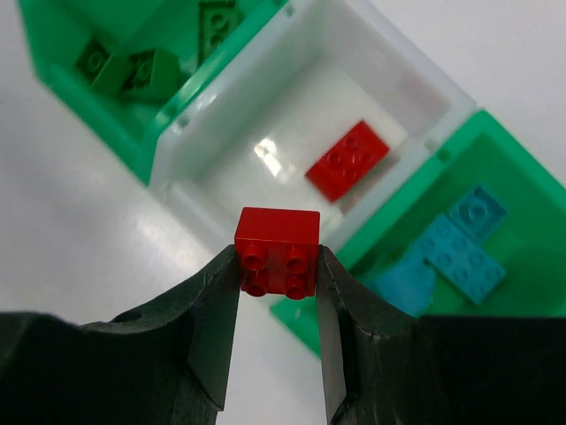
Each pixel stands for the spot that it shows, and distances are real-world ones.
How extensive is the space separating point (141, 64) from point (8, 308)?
228mm

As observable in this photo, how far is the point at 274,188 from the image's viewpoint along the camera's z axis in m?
0.275

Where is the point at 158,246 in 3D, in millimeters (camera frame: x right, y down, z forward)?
(-106, 29, 280)

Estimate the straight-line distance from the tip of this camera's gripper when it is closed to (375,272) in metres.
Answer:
0.097

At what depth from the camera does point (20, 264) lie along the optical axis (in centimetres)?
28.4

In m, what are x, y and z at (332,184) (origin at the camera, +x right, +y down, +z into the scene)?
(0.031, -0.019, 0.259)

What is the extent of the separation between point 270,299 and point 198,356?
0.160 m

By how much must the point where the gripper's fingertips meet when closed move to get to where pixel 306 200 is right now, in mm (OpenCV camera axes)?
(18, -26, 125)

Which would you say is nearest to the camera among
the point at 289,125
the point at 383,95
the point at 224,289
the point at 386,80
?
the point at 224,289

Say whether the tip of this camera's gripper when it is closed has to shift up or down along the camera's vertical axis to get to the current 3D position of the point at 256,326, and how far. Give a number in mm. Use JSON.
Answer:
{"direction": "down", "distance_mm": 74}

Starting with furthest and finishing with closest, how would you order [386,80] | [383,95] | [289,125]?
[289,125] > [383,95] > [386,80]

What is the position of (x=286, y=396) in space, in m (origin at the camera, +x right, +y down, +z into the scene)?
(-0.003, 0.148, 0.275)

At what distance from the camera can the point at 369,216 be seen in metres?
0.197

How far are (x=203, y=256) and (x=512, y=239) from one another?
24.1 cm

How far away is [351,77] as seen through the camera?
0.272 metres

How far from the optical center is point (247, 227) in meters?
0.133

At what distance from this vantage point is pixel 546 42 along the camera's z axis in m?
0.269

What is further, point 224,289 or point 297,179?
point 297,179

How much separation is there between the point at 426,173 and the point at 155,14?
245 millimetres

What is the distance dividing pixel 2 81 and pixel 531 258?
0.437 metres

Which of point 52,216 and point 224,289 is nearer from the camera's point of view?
point 224,289

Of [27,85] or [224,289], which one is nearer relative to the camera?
[224,289]

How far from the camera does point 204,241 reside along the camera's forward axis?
247 mm

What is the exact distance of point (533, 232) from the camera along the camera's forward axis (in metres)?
0.236

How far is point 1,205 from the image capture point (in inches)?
11.22

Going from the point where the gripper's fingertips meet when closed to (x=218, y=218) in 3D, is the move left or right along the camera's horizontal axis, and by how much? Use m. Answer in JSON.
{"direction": "left", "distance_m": 0.044}

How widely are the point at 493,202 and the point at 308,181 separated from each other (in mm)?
135
